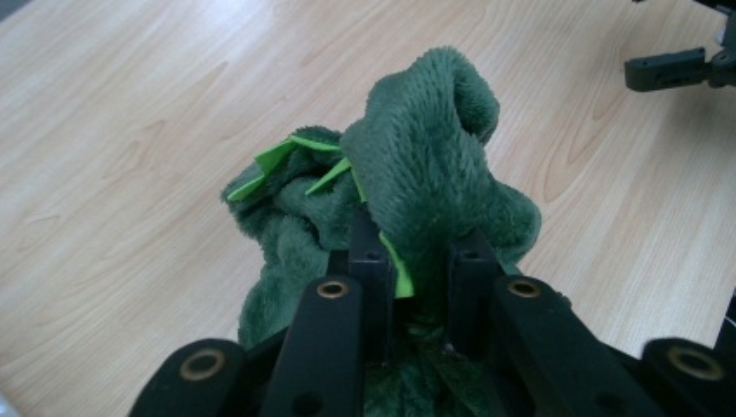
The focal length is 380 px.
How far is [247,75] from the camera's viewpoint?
0.309 m

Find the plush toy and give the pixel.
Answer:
[426,146]

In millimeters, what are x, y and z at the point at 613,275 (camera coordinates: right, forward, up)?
(168, 256, -46)

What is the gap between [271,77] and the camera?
1.013 feet

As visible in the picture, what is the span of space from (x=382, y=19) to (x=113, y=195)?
260 mm

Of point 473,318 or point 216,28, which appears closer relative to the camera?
point 473,318

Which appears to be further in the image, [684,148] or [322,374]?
[684,148]

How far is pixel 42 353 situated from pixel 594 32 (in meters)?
0.484

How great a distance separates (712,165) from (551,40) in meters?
0.160

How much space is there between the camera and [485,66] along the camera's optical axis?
0.317m

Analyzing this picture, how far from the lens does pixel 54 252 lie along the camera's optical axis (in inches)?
10.03

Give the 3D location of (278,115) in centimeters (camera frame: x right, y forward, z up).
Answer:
(-7.1, 29.6, 7.3)

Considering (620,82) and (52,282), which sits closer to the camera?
(52,282)

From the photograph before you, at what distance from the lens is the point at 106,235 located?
0.851ft

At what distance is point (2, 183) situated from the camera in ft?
0.893

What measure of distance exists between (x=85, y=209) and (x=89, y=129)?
67 millimetres

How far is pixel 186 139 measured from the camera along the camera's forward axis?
28.7 centimetres

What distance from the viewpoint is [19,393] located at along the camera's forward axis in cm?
22.5
